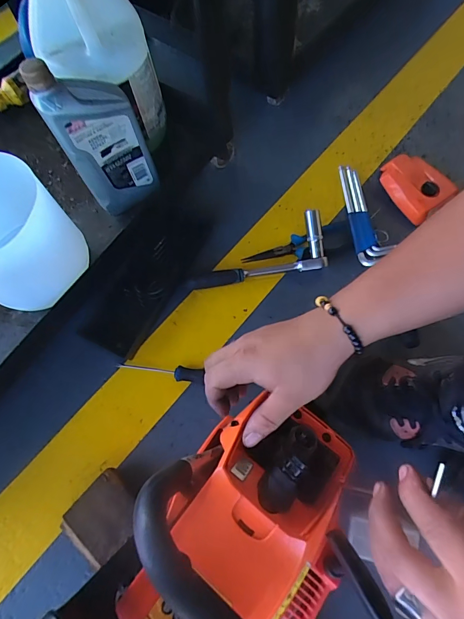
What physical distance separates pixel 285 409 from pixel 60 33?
54.2 cm

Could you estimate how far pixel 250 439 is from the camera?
320 millimetres

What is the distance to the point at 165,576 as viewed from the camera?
230mm

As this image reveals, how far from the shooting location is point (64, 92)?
43.0 cm

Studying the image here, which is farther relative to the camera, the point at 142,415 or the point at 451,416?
the point at 142,415

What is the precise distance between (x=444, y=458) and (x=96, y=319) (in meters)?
0.512

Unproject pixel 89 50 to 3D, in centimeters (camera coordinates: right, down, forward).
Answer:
(-18.3, -33.2, 46.5)

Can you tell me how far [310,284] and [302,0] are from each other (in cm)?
64.0

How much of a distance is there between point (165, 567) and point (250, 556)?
3.51 inches

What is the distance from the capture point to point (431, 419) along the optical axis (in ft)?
1.435

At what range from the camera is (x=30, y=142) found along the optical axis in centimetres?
67.8

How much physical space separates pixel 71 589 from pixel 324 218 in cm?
66.7

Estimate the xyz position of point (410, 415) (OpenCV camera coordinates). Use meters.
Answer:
(0.220, 0.130, 0.446)

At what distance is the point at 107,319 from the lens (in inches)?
22.11

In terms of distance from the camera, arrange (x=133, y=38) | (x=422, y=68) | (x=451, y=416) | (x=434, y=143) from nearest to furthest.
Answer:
(x=451, y=416) → (x=133, y=38) → (x=434, y=143) → (x=422, y=68)

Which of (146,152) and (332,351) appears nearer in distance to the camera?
(332,351)

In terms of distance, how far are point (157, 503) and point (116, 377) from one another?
12.34 inches

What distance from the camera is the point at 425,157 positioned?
695 mm

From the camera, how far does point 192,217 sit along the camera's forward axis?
660 millimetres

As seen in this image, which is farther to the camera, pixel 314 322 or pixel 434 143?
pixel 434 143

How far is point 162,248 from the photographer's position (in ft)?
2.072

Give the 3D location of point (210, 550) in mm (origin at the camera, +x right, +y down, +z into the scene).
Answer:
(-17, 195, 293)

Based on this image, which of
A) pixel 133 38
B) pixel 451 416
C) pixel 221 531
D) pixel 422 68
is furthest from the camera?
pixel 422 68
